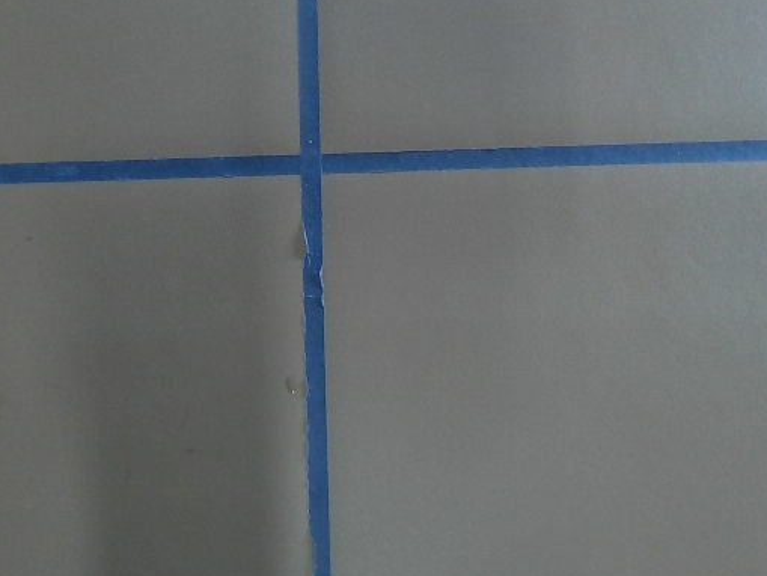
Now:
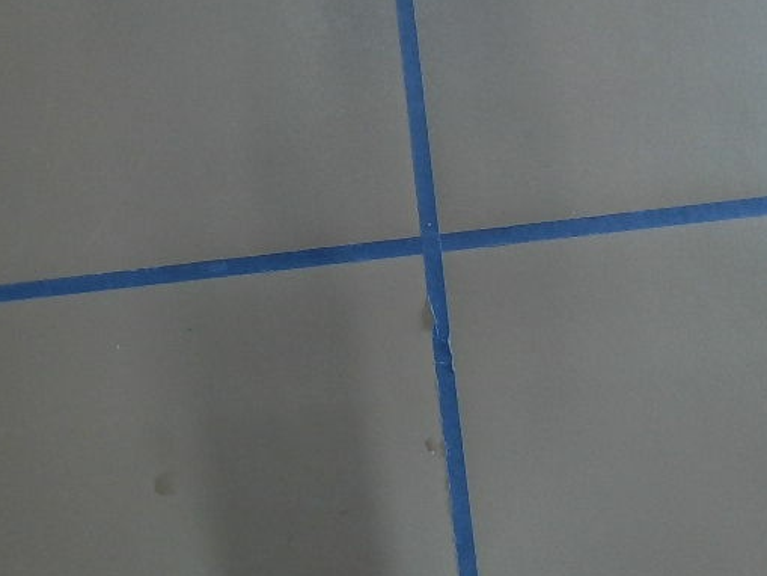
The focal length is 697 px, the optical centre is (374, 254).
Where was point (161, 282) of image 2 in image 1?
[0, 182]
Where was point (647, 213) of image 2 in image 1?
[548, 150]
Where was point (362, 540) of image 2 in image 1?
[207, 482]
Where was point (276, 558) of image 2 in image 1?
[111, 496]
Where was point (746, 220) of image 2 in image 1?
[652, 167]
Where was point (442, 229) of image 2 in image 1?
[324, 149]
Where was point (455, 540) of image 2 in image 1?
[309, 487]
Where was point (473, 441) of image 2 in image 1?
[338, 382]
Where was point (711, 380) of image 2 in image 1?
[596, 335]
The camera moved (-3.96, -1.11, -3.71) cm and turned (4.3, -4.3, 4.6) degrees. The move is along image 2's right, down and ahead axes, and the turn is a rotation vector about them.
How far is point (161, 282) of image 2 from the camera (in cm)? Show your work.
Match in image 1: (0, 182)
Lens distortion: small
Without the rotation = (0, 182) rotated by (-4.3, 4.3, -4.6) degrees = (64, 263)
Parallax in x = 64 - 161 = -97 px
Pixels from centre = 64 - 374 = -310 px
Depth = (focal length × move right - pixels from centre × move ahead) / parallax = (697 × (-3.96) - (-310) × (-3.71)) / (-97) = (-2760.12 - 1150.1) / (-97) = -3910.22 / (-97) = 40.3 cm
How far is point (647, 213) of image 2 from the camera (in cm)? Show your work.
Match in image 1: (548, 150)
Lens distortion: small
Without the rotation = (548, 150) rotated by (-4.3, 4.3, -4.6) degrees = (596, 185)
Parallax in x = 596 - 647 = -51 px
Pixels from centre = 596 - 374 = 222 px
Depth = (focal length × move right - pixels from centre × move ahead) / parallax = (697 × (-3.96) - 222 × (-3.71)) / (-51) = (-2760.12 - (-823.62)) / (-51) = -1936.5 / (-51) = 38.0 cm
